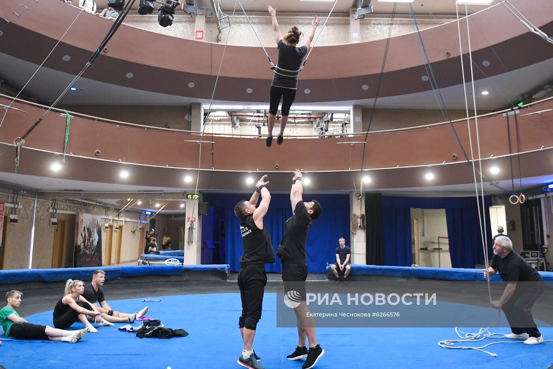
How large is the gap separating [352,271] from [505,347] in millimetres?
6580

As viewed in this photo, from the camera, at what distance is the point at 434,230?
50.7 feet

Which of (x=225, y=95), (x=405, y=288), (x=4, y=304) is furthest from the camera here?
(x=225, y=95)

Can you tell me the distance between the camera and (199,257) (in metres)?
12.8

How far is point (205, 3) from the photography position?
1517 cm

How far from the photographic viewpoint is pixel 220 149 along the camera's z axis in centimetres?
1190

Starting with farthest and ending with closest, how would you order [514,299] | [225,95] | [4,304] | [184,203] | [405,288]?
[184,203], [225,95], [405,288], [4,304], [514,299]

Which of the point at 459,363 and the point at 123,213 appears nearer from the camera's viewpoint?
the point at 459,363

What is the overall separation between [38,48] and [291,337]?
36.1 feet

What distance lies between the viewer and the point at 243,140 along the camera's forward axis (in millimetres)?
11969

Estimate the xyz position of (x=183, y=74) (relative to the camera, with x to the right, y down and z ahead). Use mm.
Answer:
(-3119, -3718, 12664)

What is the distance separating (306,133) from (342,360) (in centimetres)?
1396

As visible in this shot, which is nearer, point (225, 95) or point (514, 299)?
point (514, 299)

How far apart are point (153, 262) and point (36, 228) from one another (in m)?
4.12

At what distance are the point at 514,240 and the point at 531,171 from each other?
4969 mm

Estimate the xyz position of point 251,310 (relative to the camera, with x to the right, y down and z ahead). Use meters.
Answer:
(-0.25, 1.26, 3.77)

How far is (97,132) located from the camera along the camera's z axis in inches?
412

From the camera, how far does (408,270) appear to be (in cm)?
1023

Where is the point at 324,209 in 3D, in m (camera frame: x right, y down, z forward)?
(1.80, 0.95, 14.19)

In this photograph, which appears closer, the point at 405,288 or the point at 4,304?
the point at 4,304

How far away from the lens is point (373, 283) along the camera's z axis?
10711mm

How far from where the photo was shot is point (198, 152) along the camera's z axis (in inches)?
464

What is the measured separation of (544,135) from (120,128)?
11045mm
